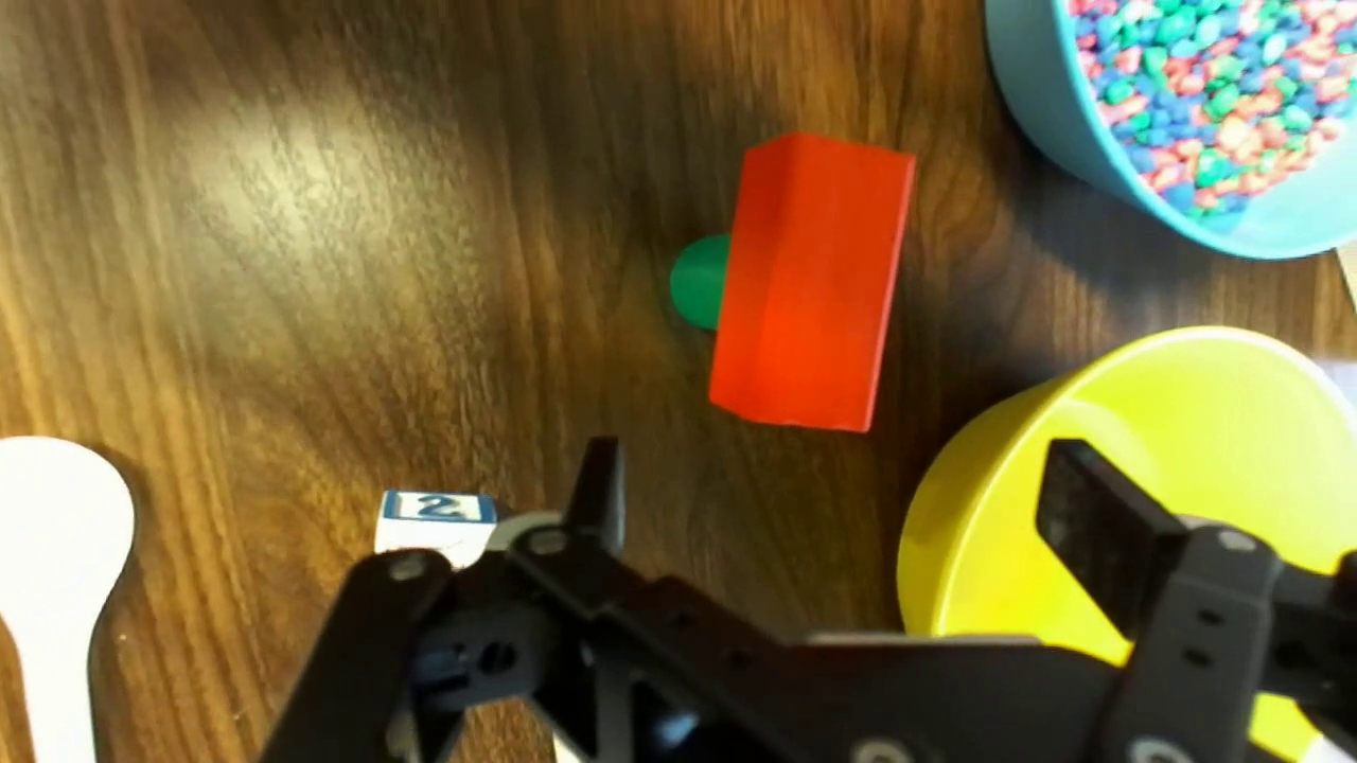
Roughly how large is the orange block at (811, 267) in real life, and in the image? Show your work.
True span ≈ 5.9 cm
Endpoints: (785, 422), (833, 140)
Span in the image = √((833 − 785)² + (422 − 140)²) = 286 px
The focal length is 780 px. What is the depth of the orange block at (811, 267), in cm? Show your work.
Depth = focal length × true span / span in the image = 780 × 5.9 / 286 = 16.1 cm
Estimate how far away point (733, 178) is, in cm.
24.6
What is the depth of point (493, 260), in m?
0.228
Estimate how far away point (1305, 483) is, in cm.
26.8
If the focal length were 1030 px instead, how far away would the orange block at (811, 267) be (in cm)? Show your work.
Depth = focal length × true span / span in the image = 1030 × 5.9 / 286 = 21.2 cm
